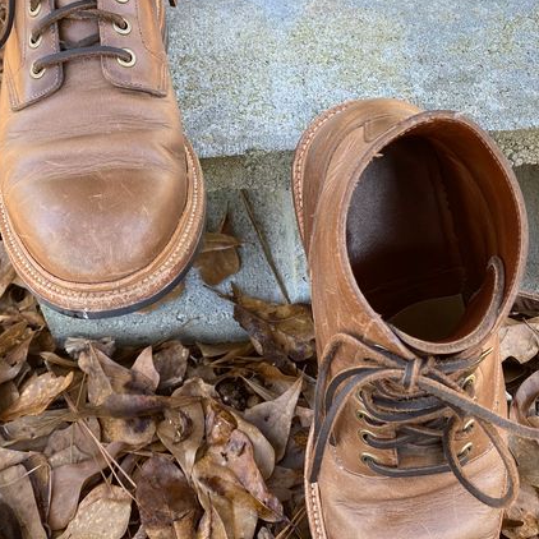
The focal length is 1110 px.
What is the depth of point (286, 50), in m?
0.70
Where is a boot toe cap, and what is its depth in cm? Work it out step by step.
Pixel: (96, 222)
Edge pixels: (14, 229), (180, 215)
Span in the image = √((180 - 14)² + (229 - 215)²) = 167 px
Physical span ≈ 8.7 cm
Distance from the camera = focal length · physical span / span in the image = 1110 · 8.7 / 167 = 57.8 cm
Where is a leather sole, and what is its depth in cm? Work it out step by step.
Pixel: (128, 285)
Edge pixels: (28, 288), (202, 234)
Span in the image = √((202 - 28)² + (288 - 234)²) = 182 px
Physical span ≈ 9.7 cm
Distance from the camera = focal length · physical span / span in the image = 1110 · 9.7 / 182 = 59.2 cm
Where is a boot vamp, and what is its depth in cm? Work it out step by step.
Pixel: (93, 175)
Edge pixels: (81, 63), (104, 280)
Span in the image = √((104 - 81)² + (280 - 63)²) = 218 px
Physical span ≈ 11.5 cm
Distance from the camera = focal length · physical span / span in the image = 1110 · 11.5 / 218 = 58.6 cm
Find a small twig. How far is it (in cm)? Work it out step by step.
Pixel: (265, 245)
Edge pixels: (242, 190), (289, 304)
Span in the image = √((289 - 242)² + (304 - 190)²) = 123 px
Physical span ≈ 8.1 cm
Distance from the camera = focal length · physical span / span in the image = 1110 · 8.1 / 123 = 73.1 cm
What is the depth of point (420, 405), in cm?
54.4
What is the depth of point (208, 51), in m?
0.70
